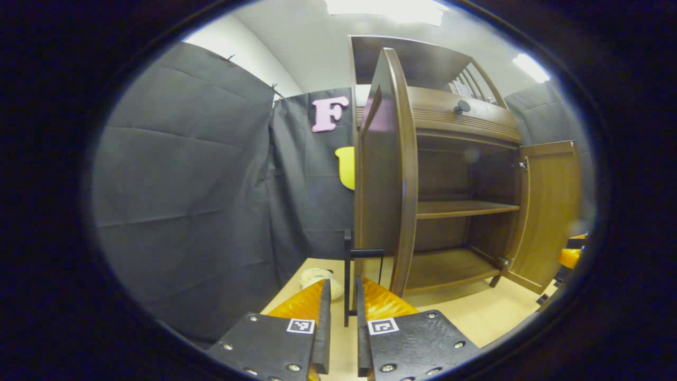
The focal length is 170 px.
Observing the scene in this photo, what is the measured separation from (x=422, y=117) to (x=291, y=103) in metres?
1.411

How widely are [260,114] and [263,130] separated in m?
0.183

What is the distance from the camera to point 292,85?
250.8 centimetres

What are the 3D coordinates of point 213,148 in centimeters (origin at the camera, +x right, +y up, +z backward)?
(-75.4, 30.2, -78.8)

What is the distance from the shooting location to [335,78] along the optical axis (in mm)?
2645

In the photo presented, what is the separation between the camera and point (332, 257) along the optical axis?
4.399 ft

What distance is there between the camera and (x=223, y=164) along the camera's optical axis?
2.892ft

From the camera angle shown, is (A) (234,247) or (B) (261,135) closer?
(A) (234,247)

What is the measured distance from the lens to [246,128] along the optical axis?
1073 millimetres

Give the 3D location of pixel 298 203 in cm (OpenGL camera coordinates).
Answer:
(-33.1, -10.3, -136.4)

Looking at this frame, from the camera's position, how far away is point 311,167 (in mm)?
1357

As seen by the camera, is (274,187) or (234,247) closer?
(234,247)

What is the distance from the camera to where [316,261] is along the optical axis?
1.152m

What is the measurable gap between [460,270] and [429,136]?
61.8cm

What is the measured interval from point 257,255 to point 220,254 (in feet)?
1.184

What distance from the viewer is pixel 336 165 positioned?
52.72 inches

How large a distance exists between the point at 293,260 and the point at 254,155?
1.063 m

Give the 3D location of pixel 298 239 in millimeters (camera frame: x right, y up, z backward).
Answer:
(-338, -450, -1367)

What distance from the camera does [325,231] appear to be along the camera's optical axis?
1.347m

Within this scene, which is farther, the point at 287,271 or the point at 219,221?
the point at 287,271

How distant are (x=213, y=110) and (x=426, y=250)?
5.141 ft
